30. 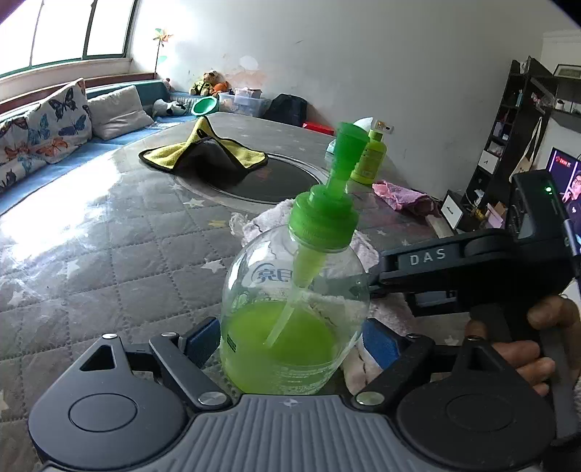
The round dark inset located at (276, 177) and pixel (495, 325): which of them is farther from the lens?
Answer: round dark inset located at (276, 177)
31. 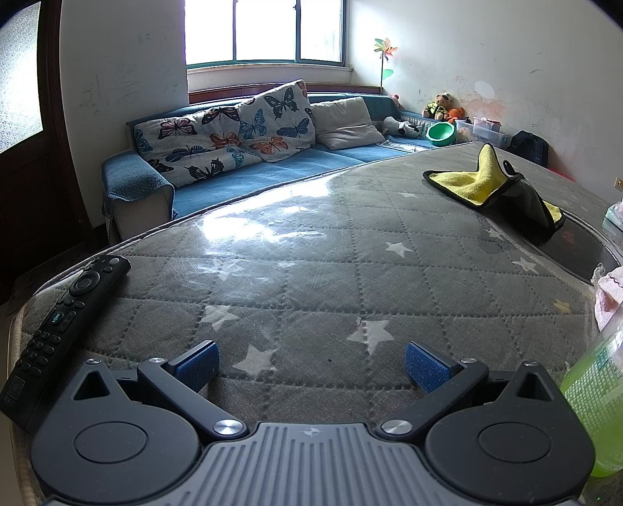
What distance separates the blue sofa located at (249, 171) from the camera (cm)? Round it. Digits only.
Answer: 133
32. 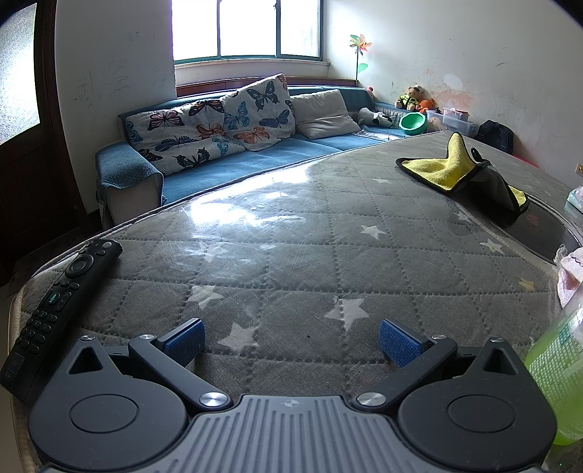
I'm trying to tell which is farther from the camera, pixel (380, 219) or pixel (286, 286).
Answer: pixel (380, 219)
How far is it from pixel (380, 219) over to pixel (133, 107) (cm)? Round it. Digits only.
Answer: 169
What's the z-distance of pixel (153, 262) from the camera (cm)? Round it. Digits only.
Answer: 22
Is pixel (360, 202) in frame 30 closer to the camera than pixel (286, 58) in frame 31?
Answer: Yes.
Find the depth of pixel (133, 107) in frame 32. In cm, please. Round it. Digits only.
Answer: 127
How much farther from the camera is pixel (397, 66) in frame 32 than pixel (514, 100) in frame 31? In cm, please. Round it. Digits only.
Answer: 50
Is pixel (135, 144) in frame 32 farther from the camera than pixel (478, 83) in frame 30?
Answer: No.
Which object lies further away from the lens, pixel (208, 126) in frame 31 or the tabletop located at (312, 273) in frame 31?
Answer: pixel (208, 126) in frame 31
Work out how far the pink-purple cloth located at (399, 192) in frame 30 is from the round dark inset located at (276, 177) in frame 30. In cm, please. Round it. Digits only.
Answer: 25
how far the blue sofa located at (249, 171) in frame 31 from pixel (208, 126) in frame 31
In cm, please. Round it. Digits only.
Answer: 37
